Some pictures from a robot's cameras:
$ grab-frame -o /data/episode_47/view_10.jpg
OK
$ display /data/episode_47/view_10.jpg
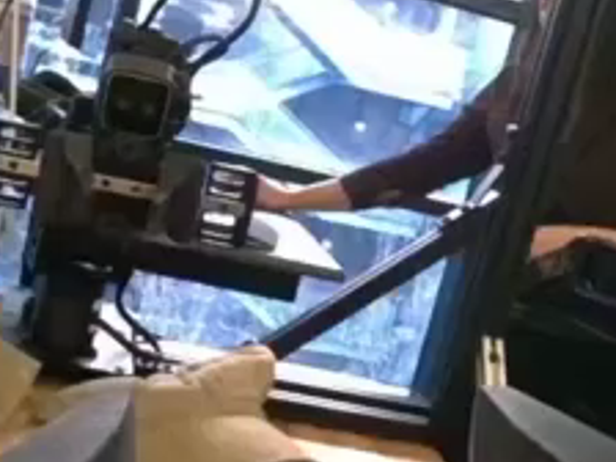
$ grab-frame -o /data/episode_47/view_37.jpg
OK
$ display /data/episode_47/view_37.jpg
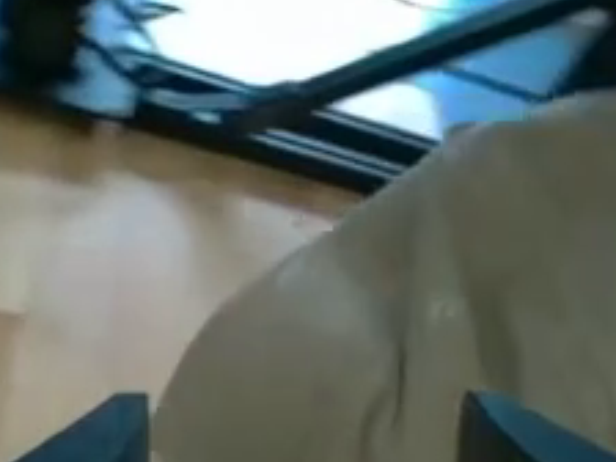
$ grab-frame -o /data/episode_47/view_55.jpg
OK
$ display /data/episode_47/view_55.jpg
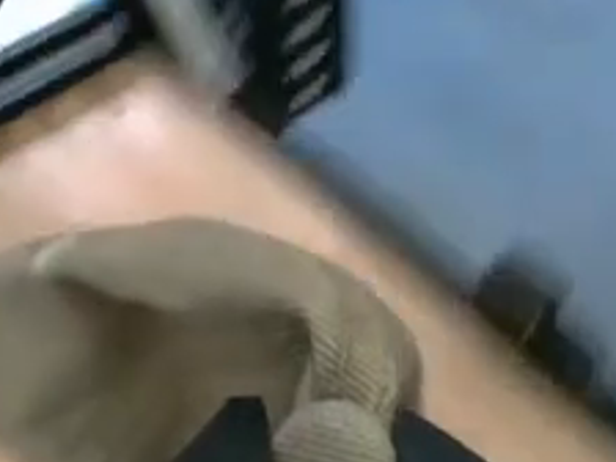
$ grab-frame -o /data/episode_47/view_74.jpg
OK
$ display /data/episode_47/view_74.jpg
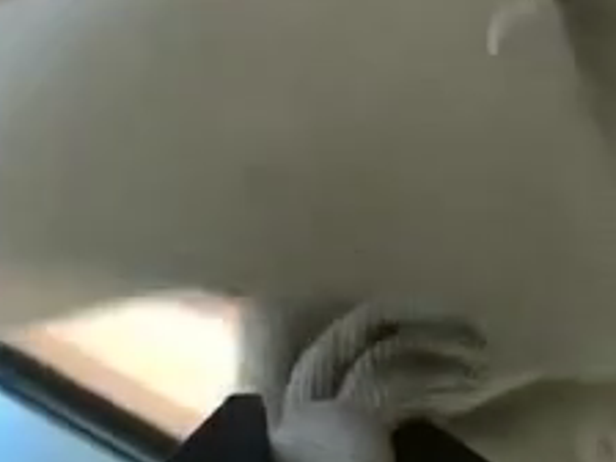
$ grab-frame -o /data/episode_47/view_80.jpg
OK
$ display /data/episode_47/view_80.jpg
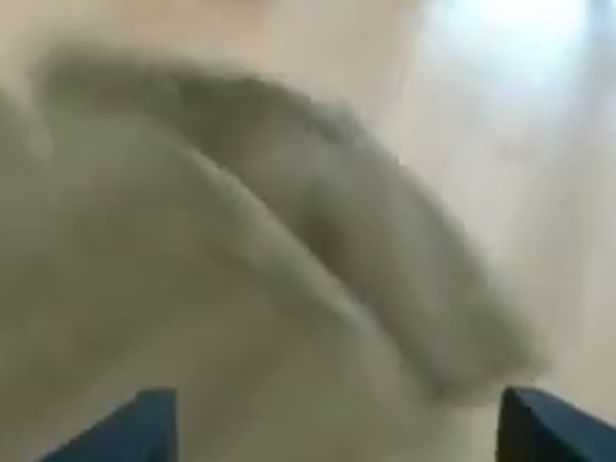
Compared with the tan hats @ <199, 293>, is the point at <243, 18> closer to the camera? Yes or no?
No
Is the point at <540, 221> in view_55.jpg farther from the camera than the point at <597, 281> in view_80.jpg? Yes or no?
Yes
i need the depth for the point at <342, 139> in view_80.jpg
286 millimetres
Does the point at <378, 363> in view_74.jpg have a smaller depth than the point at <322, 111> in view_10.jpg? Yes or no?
Yes
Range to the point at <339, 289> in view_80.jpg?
269 millimetres
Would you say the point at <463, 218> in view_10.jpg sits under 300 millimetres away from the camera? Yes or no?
No
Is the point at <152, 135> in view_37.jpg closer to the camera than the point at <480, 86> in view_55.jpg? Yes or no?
Yes
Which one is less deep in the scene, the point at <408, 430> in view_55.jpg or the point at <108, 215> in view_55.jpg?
The point at <408, 430> in view_55.jpg
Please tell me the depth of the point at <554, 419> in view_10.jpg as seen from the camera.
95 millimetres
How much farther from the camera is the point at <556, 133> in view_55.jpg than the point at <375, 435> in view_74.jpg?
1865 millimetres
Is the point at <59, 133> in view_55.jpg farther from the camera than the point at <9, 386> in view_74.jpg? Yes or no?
Yes
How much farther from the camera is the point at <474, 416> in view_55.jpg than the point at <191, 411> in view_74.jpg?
93 millimetres
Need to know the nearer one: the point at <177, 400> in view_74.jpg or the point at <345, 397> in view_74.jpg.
The point at <345, 397> in view_74.jpg
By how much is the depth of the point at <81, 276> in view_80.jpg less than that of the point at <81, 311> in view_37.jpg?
215 millimetres
